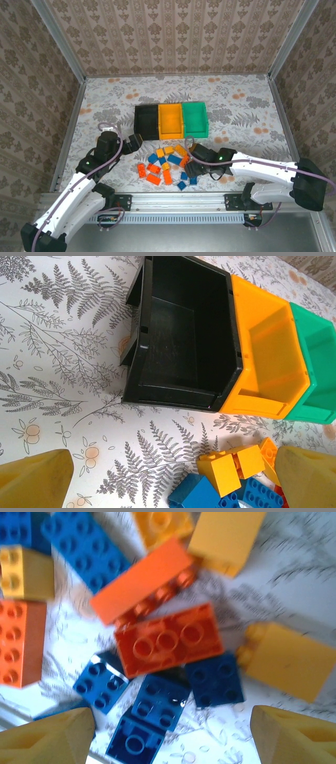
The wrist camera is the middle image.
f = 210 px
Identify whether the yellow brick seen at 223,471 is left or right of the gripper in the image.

Right, I think.

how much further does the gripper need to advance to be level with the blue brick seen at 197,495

Estimated 66 mm.

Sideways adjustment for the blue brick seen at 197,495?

For the blue brick seen at 197,495: 26 mm right.

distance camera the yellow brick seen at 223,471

Looks like 229 mm.

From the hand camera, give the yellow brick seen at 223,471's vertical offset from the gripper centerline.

Go 119 mm down.

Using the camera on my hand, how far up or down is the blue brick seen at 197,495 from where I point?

The blue brick seen at 197,495 is 121 mm down.

